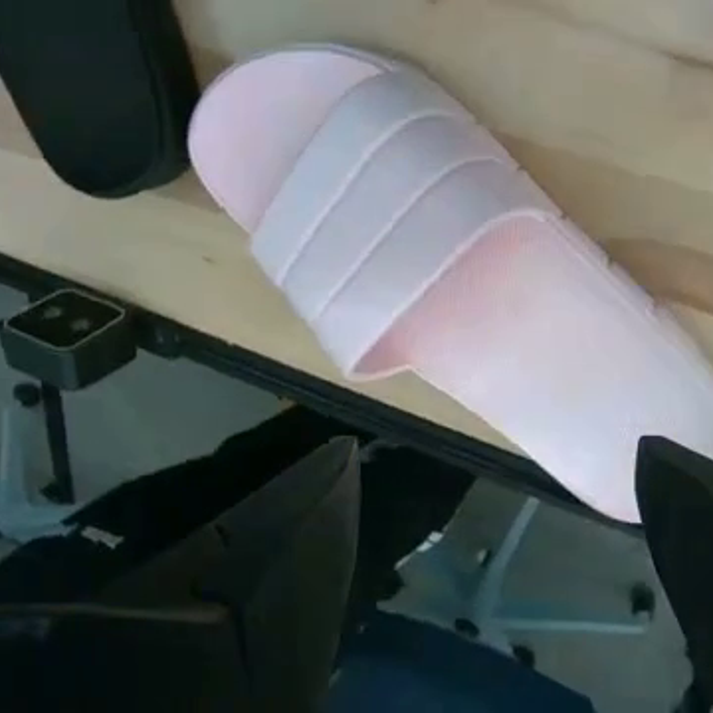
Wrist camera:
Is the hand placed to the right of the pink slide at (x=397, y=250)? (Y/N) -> Y
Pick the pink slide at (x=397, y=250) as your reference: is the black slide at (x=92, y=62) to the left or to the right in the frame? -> left
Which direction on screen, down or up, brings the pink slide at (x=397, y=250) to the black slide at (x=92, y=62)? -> up
